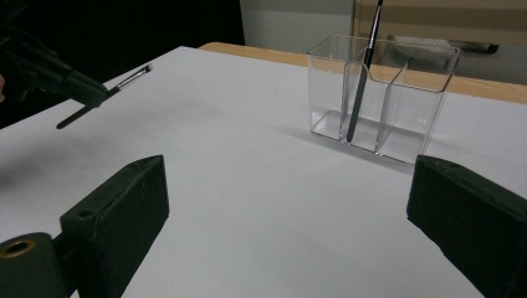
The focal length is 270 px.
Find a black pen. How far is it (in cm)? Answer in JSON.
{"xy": [371, 49], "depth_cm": 27.8}
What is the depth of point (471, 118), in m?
0.320
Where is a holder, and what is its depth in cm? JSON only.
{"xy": [409, 73], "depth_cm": 27.9}
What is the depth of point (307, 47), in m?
1.621
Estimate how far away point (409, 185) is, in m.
0.256
